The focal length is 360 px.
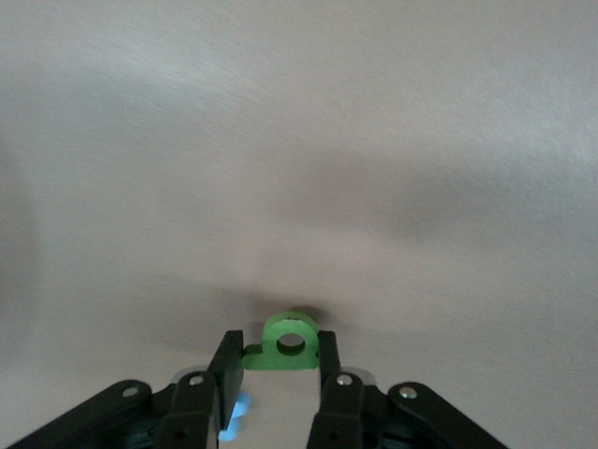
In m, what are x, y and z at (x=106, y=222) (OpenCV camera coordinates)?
(-0.088, -0.003, 0.161)

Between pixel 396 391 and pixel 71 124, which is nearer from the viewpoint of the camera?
pixel 396 391

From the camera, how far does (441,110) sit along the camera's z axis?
139mm

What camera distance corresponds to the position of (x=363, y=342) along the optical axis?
16.6cm

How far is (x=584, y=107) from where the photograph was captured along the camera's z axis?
13.5 cm

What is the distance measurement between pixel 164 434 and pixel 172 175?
101 mm

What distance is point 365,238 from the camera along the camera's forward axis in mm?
154

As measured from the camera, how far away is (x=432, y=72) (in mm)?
136

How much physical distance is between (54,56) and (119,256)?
86mm

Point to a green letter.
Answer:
(286, 343)

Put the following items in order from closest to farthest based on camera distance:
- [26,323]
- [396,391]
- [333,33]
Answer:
1. [396,391]
2. [333,33]
3. [26,323]

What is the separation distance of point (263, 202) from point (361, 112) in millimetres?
54

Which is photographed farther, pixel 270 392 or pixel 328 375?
pixel 270 392

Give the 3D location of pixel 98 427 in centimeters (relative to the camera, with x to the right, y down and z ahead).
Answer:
(-5.3, 5.2, 9.4)

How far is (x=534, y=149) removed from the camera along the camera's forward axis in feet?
0.459

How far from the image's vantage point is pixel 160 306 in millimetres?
170

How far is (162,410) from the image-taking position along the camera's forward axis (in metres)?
0.109

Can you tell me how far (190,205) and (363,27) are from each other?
0.323 ft
